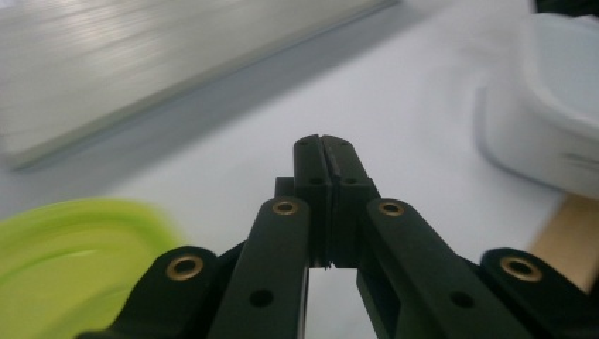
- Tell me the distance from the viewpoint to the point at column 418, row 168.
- 223 mm
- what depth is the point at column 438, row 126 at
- 249 mm
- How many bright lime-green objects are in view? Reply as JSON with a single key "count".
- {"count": 1}
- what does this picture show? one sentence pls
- A wrist-camera view of a closed black gripper above a white surface, with a few blurry objects around it.
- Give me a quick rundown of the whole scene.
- A black two-jaw gripper reaches in from the bottom with its fingers closed together, over a white surface. A rounded lime-green item is at the lower left, a pale flat panel is at the upper left, and a white container-like object is on the right. The background is blurred, while the gripper is fairly sharp.
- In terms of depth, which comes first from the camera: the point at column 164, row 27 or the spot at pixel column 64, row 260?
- The spot at pixel column 64, row 260
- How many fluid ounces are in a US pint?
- There are 16 US fluid ounces in a US pint.
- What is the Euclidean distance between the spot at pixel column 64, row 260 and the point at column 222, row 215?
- 81 mm
